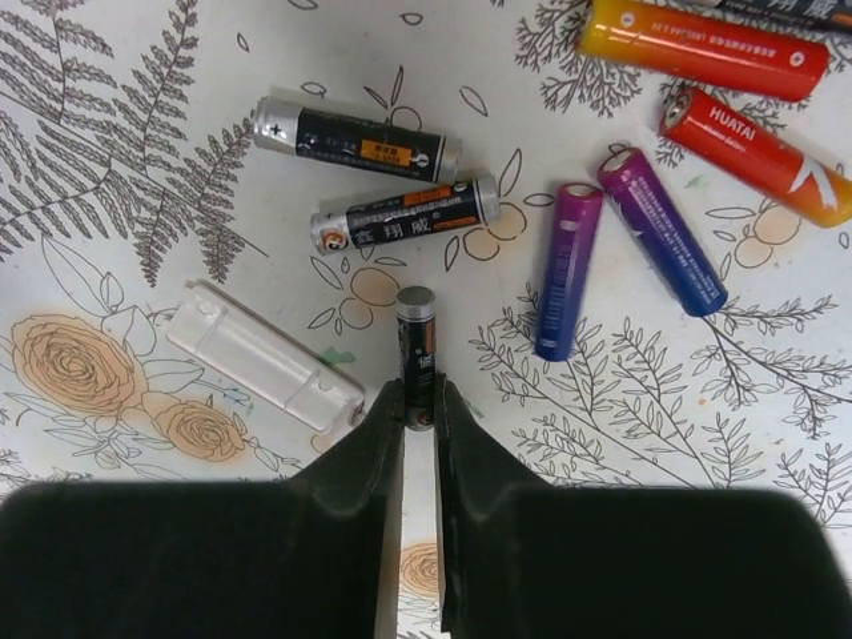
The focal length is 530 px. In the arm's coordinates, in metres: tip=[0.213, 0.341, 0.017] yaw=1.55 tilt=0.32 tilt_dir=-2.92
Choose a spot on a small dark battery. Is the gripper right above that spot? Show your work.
Small dark battery: pixel (416, 300)
Spot straight below the gripper: (421, 392)
Error right in the image: about -0.001 m
Error up in the image: about 0.032 m
Image right, in the arm's axes = (cos(yaw), sin(yaw)) = (cos(1.55), sin(1.55)) = (0.021, 1.000)
Image up, in the arm's axes = (-sin(yaw), cos(yaw)) = (-1.000, 0.021)
Move = error right * image right + error up * image up = -0.001 * (0.021, 1.000) + 0.032 * (-1.000, 0.021) = (-0.032, 0.000) m
Target = tip + move = (0.213, 0.341) + (-0.032, 0.000) = (0.181, 0.341) m
Distance to move = sqrt((-0.032)^2 + 0.000^2) = 0.032 m
Lined up (within 0.02 m)? 0.032 >= 0.02, so no
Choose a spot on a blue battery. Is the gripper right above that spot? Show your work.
Blue battery: pixel (578, 200)
Spot straight below the gripper: (421, 392)
Error right in the image: about 0.035 m
Error up in the image: about 0.060 m
Image right, in the arm's axes = (cos(yaw), sin(yaw)) = (cos(1.55), sin(1.55)) = (0.021, 1.000)
Image up, in the arm's axes = (-sin(yaw), cos(yaw)) = (-1.000, 0.021)
Move = error right * image right + error up * image up = 0.035 * (0.021, 1.000) + 0.060 * (-1.000, 0.021) = (-0.059, 0.036) m
Target = tip + move = (0.213, 0.341) + (-0.059, 0.036) = (0.154, 0.377) m
Distance to move = sqrt((-0.059)^2 + 0.036^2) = 0.069 m
Lined up (within 0.02 m)? 0.069 >= 0.02, so no
